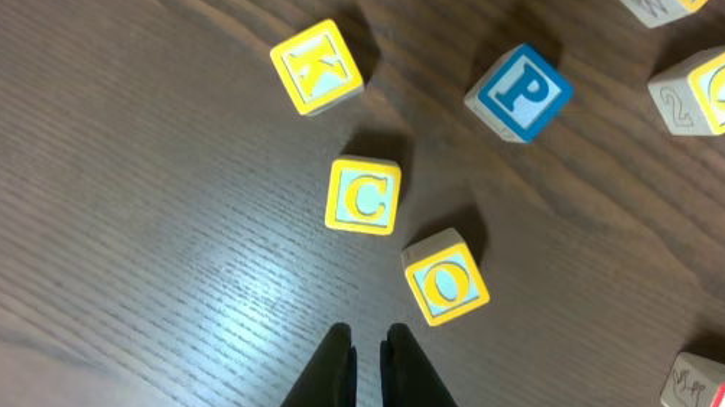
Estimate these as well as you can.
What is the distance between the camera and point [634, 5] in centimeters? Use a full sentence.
Measured from the camera, point [634, 5] is 20.8 cm away.
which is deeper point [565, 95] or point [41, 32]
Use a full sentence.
Out of point [565, 95] and point [41, 32], the one further from the camera is point [41, 32].
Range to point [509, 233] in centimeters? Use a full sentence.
Judging by eye, point [509, 233] is 23.1 cm from the camera.
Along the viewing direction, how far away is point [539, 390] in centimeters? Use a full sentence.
The z-distance from the camera to point [539, 390] is 24.3 cm.
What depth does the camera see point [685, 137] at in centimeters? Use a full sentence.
From the lens, point [685, 137] is about 22.2 cm away.
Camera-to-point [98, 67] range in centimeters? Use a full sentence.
The range from the camera to point [98, 67] is 22.3 cm.
